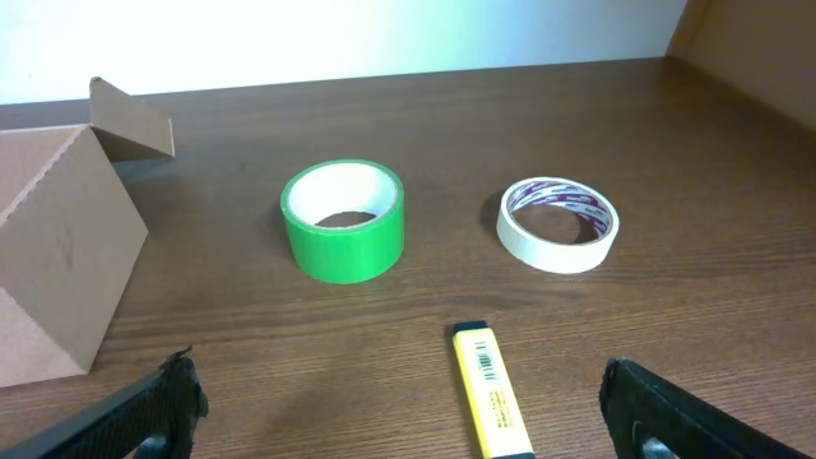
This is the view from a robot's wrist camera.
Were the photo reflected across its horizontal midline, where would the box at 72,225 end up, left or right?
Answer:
left
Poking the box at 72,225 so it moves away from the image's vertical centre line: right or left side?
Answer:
right
